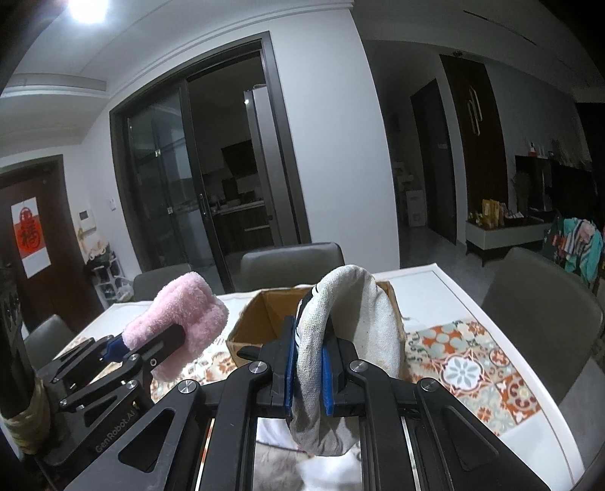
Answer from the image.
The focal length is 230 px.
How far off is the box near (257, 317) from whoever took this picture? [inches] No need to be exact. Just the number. 15
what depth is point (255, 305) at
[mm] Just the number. 390
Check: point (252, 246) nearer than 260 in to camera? yes
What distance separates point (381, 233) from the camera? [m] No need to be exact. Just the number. 1.48
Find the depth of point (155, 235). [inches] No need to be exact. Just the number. 68
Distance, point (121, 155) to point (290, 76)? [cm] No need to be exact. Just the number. 154
